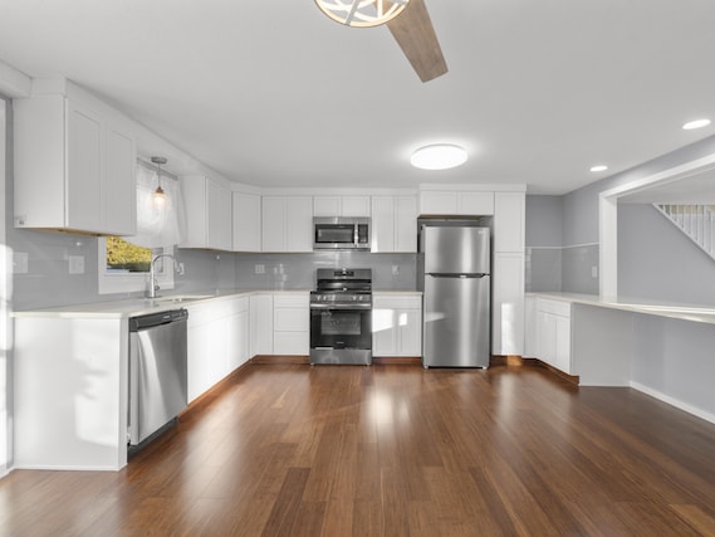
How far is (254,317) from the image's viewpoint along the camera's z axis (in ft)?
15.5

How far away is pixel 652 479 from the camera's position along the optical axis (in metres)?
2.04

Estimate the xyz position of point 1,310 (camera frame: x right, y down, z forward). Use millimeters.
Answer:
(-1988, 233, 2176)

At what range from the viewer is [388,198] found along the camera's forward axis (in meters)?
4.96

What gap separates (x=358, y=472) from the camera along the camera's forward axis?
7.08 feet

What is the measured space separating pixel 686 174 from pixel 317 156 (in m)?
3.24

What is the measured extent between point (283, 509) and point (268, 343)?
3.05 m

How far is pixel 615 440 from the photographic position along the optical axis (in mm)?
2534

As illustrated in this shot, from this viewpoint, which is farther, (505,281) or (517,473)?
(505,281)

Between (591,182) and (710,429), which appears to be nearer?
(710,429)

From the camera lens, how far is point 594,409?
3140 millimetres

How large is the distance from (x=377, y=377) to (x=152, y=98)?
320 centimetres

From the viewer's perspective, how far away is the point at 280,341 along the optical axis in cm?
478

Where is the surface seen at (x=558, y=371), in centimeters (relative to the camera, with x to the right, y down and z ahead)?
(225, 115, 410)

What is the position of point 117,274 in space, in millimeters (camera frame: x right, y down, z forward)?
(-1929, 51, 3096)

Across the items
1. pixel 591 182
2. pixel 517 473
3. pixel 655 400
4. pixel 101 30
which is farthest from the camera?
pixel 591 182

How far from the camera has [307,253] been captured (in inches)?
207

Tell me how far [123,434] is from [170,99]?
2094mm

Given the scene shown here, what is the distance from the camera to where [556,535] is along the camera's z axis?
1.62 metres

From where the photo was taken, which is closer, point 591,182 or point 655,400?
point 655,400

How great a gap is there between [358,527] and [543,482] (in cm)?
107

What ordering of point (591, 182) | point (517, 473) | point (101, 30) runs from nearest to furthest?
point (101, 30) → point (517, 473) → point (591, 182)

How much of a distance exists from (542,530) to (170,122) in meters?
3.39
